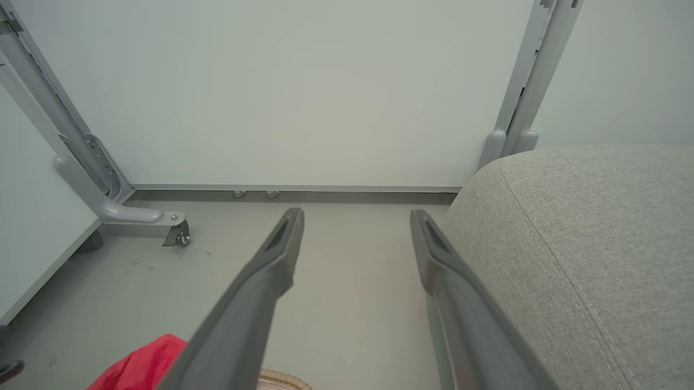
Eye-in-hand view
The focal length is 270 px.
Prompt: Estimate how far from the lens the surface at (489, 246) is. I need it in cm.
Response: Depth: 27.4 centimeters.

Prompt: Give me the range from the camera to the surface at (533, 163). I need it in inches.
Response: Maybe 11.8 inches.

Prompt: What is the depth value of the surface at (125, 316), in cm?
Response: The surface at (125, 316) sits about 52.5 centimeters away.

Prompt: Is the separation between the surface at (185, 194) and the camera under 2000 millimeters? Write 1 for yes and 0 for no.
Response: 1

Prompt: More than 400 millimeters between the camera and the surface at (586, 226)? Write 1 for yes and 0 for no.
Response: 0

